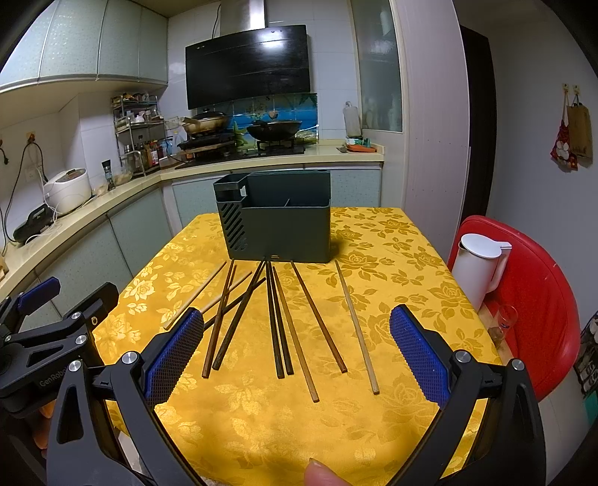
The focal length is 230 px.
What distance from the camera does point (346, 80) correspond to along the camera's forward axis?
126.2 centimetres

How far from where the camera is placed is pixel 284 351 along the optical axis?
26.2 cm

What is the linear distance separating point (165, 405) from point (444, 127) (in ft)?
3.567

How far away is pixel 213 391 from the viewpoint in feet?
0.703

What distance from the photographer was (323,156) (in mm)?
1024

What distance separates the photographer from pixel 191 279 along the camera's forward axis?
1.348ft

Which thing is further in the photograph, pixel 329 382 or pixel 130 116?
pixel 130 116

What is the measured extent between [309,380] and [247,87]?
155.7cm

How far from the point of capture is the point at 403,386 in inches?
8.01

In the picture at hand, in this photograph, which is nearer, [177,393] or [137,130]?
[177,393]

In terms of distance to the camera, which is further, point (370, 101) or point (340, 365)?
point (370, 101)

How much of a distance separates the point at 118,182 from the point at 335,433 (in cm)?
151.8

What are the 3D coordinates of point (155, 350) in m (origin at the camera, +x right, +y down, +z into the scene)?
(-0.055, 0.041, 0.071)

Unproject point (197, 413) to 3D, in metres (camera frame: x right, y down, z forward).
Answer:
(-0.110, 0.186, 0.187)

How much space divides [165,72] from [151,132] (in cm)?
51.3

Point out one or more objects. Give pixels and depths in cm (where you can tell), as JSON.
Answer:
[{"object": "yellow flowered tablecloth", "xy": [262, 419], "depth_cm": 18.7}, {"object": "dark green utensil holder", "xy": [277, 221], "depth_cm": 40.5}, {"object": "red chair", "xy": [538, 299]}, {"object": "white kettle", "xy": [478, 269], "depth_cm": 46.0}]

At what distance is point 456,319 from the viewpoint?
0.272m

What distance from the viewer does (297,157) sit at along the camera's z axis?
103.4 centimetres
